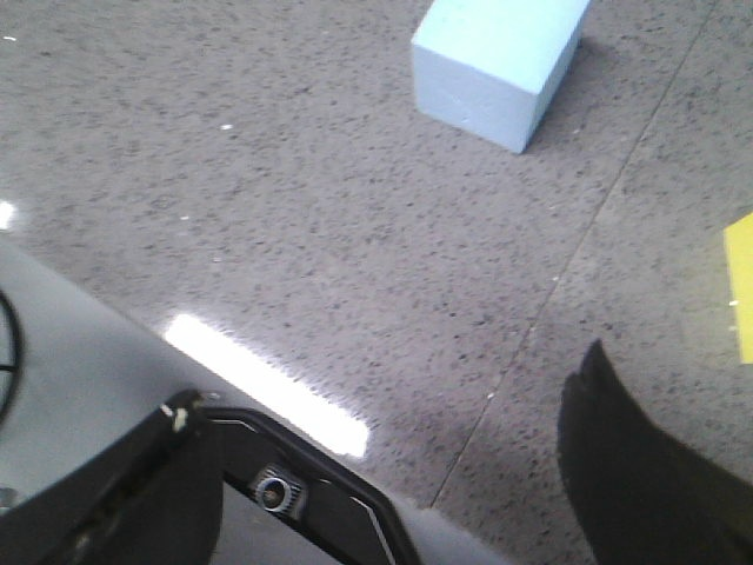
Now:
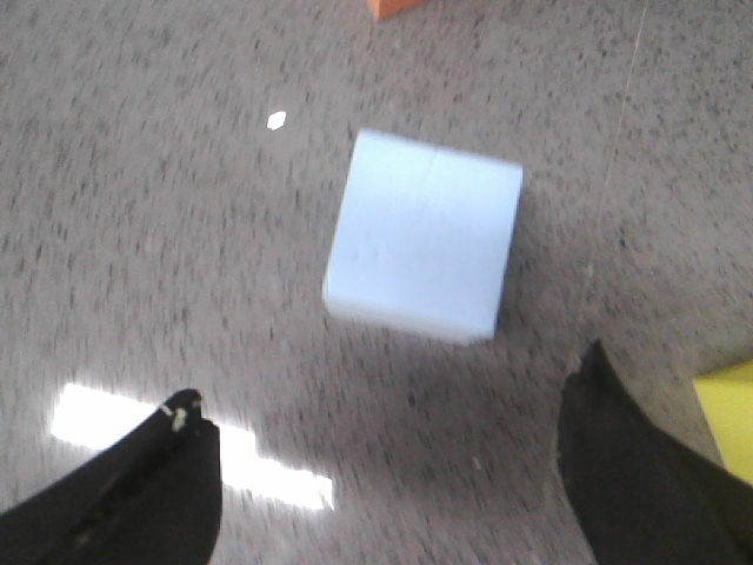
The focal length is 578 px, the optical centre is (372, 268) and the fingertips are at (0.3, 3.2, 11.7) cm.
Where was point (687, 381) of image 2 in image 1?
[719, 232]
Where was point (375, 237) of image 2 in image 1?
[462, 10]
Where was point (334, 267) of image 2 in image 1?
[424, 26]
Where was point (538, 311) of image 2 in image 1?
[595, 144]
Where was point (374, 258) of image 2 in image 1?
[457, 24]
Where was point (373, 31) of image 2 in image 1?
out of view
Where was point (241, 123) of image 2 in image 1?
out of view
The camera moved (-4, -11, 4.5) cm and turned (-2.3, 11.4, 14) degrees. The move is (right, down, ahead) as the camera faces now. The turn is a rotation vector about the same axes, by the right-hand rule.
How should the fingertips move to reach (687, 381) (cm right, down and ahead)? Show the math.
Match in image 1: (719, 232)
Lens distortion: small
Corrected for the turn = (719, 232) rotated by (2.3, -11.4, -14) degrees = (561, 150)
Shift in y = 150 − 381 = -231 px
Pixels from centre = 150 − 268 = -118 px
Depth = (focal length × move down − pixels from centre × move ahead) ÷ shift = (578 × (-11) − (-118) × 4.5) ÷ (-231) = (-6358 − (-531)) ÷ (-231) = -5827 ÷ (-231) = 25.2 cm
Right of the camera = (x − centre x) × depth ÷ focal length = (687 − 372) × 25.2 ÷ 578 = 13.7 cm
Down from the camera = (y − centre y) × depth ÷ focal length = (381 − 268) × 25.2 ÷ 578 = 4.9 cm
From the fingertips = (right, down, depth) − fingertips = (13.7, 4.9, 25.2) − (0.3, 3.2, 11.7) = (13.4, 1.7, 13.5) cm
Would the fingertips close on that exact spot? no
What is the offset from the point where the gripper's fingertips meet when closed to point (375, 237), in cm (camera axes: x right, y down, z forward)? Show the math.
Match in image 1: (462, 10)
Lens distortion: small
Corrected for the turn = (462, 10) rotated by (2.3, -11.4, -14) degrees = (279, -18)
Shift in y = -18 − 237 = -255 px
Pixels from centre = -18 − 268 = -286 px
Depth = (focal length × move down − pixels from centre × move ahead) ÷ shift = (578 × (-11) − (-286) × 4.5) ÷ (-255) = (-6358 − (-1287)) ÷ (-255) = -5071 ÷ (-255) = 19.9 cm
Right of the camera = (x − centre x) × depth ÷ focal length = (375 − 372) × 19.9 ÷ 578 = 0.1 cm
Down from the camera = (y − centre y) × depth ÷ focal length = (237 − 268) × 19.9 ÷ 578 = -1.1 cm
From the fingertips = (right, down, depth) − fingertips = (0.1, -1.1, 19.9) − (0.3, 3.2, 11.7) = (-0.2, -4.3, 8.2) cm
Would the fingertips close on that exact spot? no
